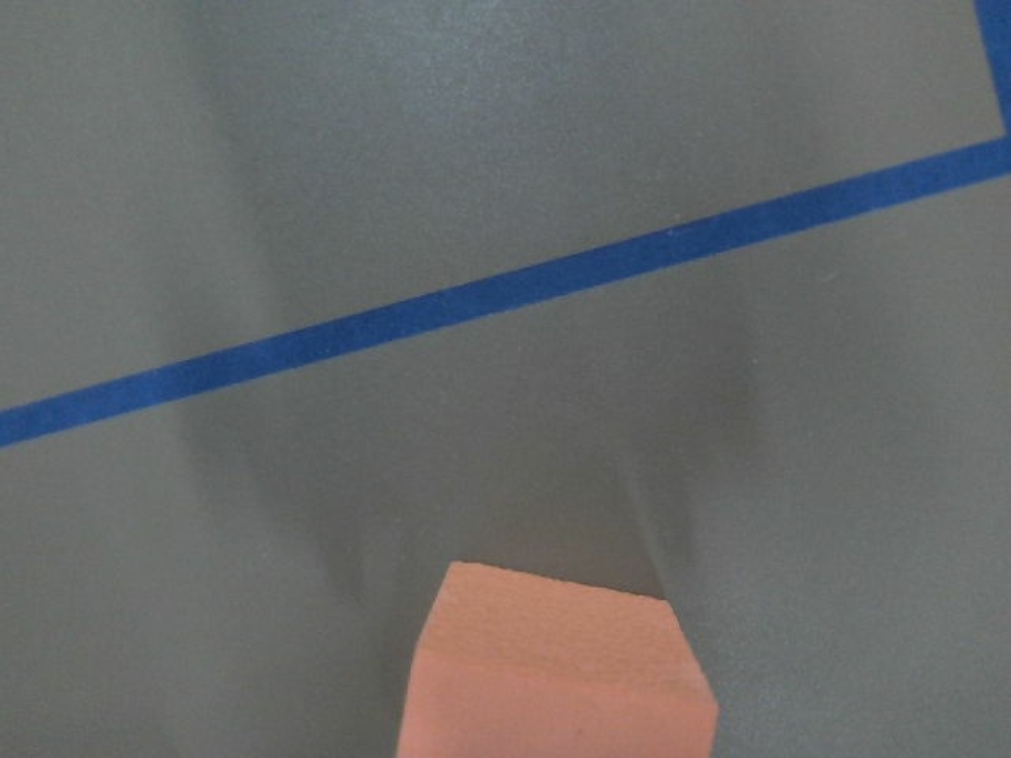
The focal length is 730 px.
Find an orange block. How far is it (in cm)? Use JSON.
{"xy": [553, 673], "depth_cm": 14.1}
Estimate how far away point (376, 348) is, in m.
0.204
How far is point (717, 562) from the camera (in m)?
0.203
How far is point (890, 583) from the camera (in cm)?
20.1
